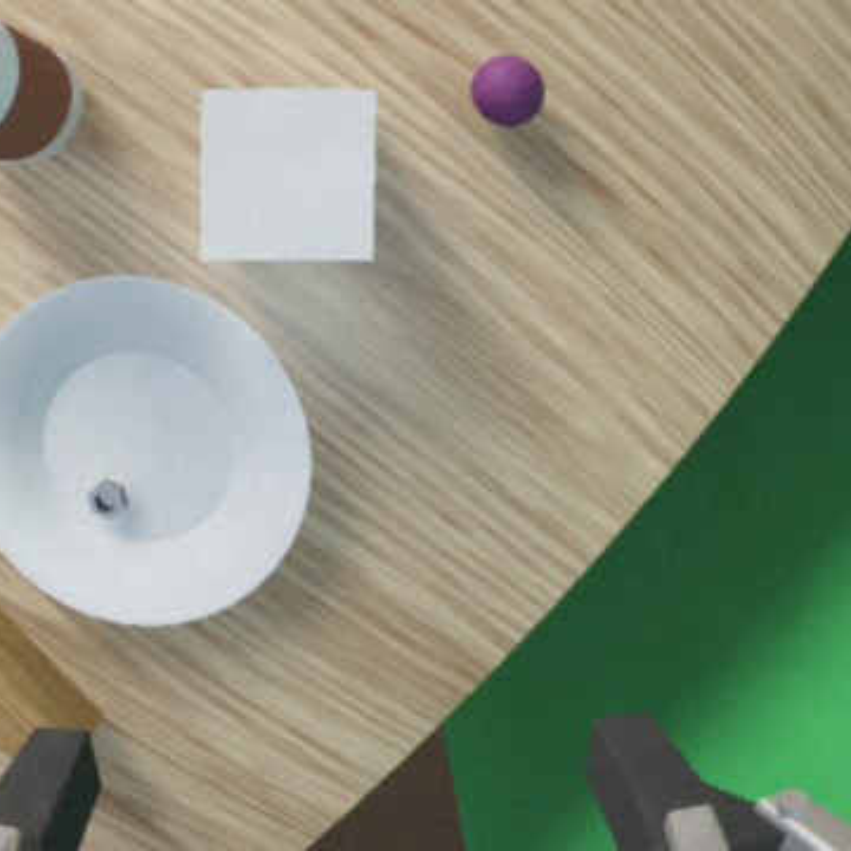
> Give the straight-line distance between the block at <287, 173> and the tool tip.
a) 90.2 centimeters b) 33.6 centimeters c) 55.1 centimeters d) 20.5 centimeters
d
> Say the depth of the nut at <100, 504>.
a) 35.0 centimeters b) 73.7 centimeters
a
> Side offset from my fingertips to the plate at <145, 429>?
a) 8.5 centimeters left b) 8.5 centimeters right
a
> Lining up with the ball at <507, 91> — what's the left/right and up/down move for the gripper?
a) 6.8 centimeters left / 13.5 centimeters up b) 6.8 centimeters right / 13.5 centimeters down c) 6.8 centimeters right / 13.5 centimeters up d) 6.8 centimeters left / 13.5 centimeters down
c
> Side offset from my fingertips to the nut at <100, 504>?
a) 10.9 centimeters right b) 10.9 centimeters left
b
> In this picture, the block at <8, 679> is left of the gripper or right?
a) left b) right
a
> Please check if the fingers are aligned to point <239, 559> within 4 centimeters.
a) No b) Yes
a
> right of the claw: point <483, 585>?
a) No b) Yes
b
